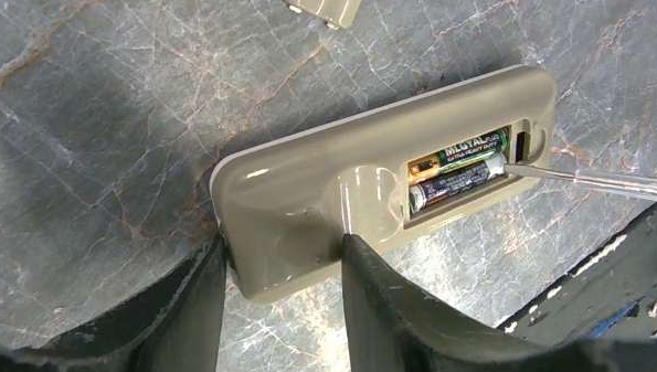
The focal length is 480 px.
* **3D distance between the spot at x=465, y=349 and the spot at x=413, y=289 (mm):** 34
* **spatial distance the spot at x=573, y=333 to the spot at x=622, y=81 (mm):** 153
* **the spot at x=622, y=81 vs the spot at x=306, y=258 nearer camera:** spot at x=306, y=258
* **which farther the spot at x=287, y=256 or the spot at x=13, y=82:** spot at x=287, y=256
* **viewer distance to the spot at x=413, y=289 (mm):** 100
* **true distance the spot at x=306, y=258 to the spot at x=13, y=82 (mm):** 90
* **farther of the spot at x=573, y=333 and the spot at x=465, y=349:** spot at x=573, y=333
